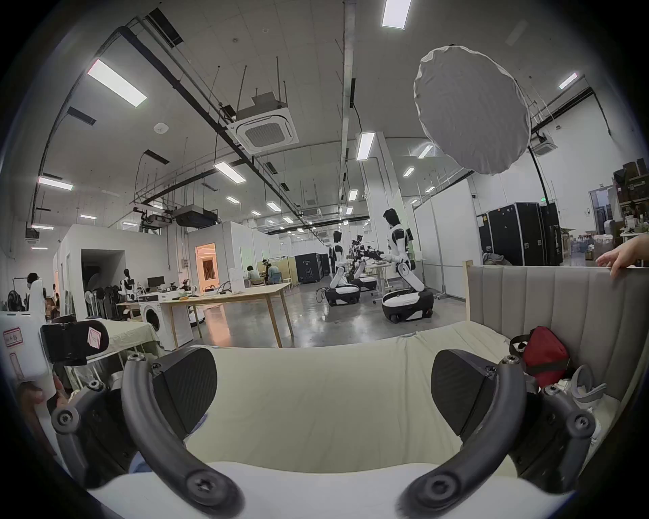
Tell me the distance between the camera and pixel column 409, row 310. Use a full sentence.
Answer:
From the look of it, pixel column 409, row 310 is 226 cm from the camera.
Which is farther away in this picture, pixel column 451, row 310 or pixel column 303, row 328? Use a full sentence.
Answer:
Ranking pixel column 451, row 310 and pixel column 303, row 328 by depth, the farther comes out as pixel column 303, row 328.
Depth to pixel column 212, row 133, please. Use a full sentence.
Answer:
The distance from the camera to pixel column 212, row 133 is 414 cm.
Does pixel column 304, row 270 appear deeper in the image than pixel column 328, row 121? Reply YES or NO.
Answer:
YES.
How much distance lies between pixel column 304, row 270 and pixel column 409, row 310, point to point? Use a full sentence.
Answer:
The segment joining pixel column 304, row 270 and pixel column 409, row 310 has a length of 653 cm.
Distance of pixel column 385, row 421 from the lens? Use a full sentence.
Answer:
The picture puts pixel column 385, row 421 at a depth of 42 cm.
